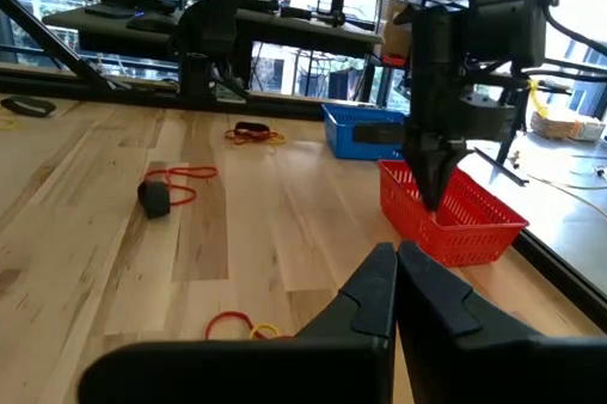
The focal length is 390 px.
Measure the sideways offset of the red basket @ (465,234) from the jaws. Just about 8.5 centimeters right.
distance from camera to the red basket? Around 36.3 centimeters.
